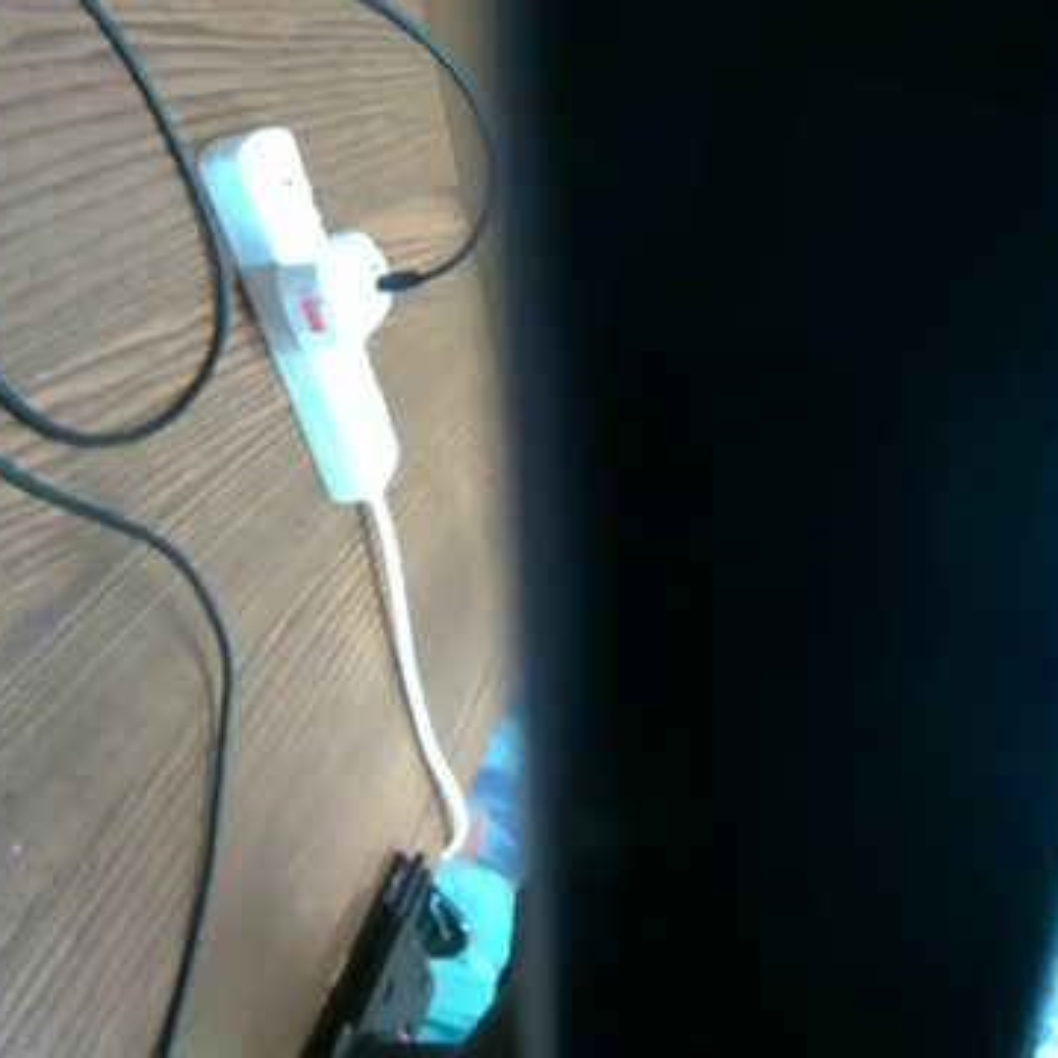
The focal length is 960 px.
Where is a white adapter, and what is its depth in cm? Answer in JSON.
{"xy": [307, 272], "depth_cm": 47.9}
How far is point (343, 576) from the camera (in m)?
0.576
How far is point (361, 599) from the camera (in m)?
0.600
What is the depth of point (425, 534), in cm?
70.3
